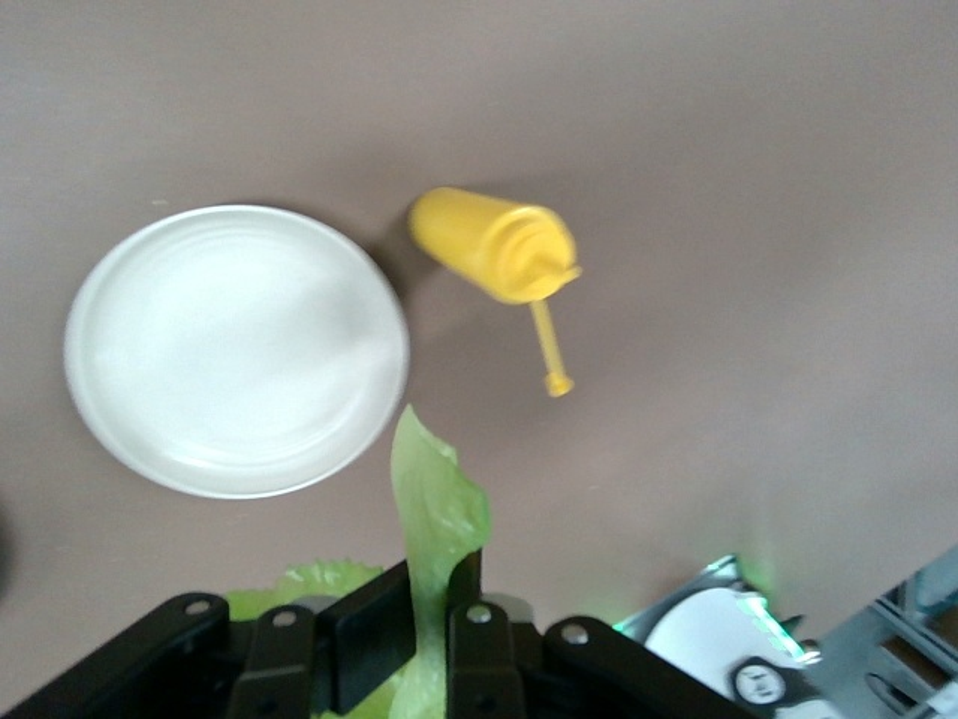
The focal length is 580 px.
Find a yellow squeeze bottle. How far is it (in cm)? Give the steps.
Pixel: (514, 247)
Edge pixels: (493, 295), (566, 230)
Apparent span = √((566 − 493)² + (295 − 230)²) = 98 px
Real span ≈ 4.5 cm
Distance from the camera = focal length × real span / apparent span = 580 × 4.5 / 98 = 26.6 cm
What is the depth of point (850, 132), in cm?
49.8
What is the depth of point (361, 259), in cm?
37.6
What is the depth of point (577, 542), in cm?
57.2
